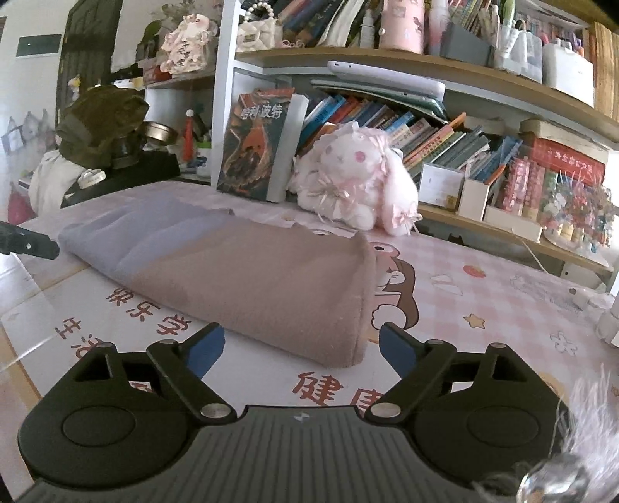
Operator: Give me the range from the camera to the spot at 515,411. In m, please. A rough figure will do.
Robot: Looks like 0.04 m.
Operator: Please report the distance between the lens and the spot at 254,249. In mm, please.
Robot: That's 312 mm.
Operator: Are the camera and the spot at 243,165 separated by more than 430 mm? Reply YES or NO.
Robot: YES
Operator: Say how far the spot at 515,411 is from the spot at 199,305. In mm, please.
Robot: Looks like 219 mm.
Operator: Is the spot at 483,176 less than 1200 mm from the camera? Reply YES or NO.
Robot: YES
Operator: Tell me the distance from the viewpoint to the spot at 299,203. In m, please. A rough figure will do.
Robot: It's 0.53 m away.
